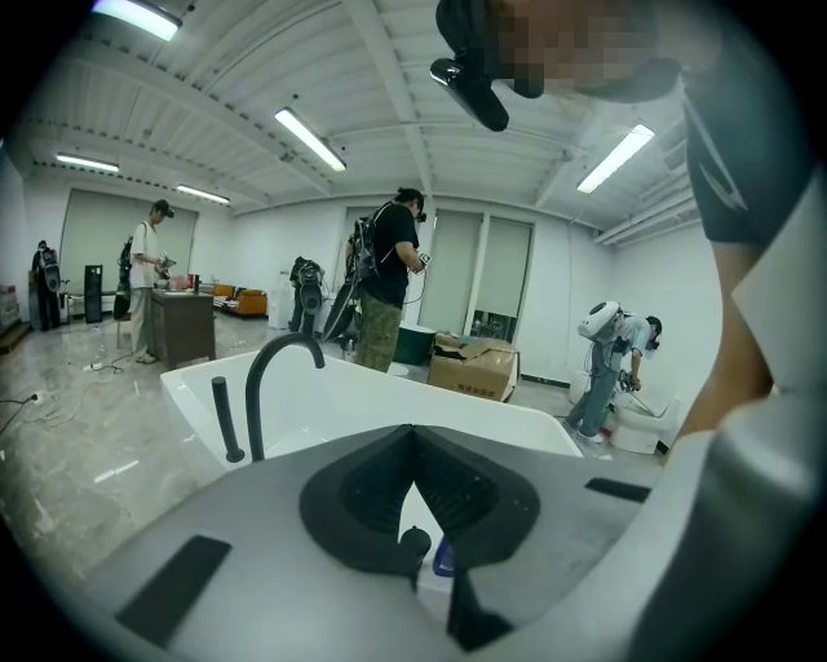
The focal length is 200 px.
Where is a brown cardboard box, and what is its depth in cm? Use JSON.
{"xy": [473, 367], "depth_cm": 174.0}
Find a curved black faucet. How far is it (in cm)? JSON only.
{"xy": [253, 400], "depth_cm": 25.7}
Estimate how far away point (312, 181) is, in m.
2.749
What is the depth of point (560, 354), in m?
2.881
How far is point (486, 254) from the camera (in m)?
3.090
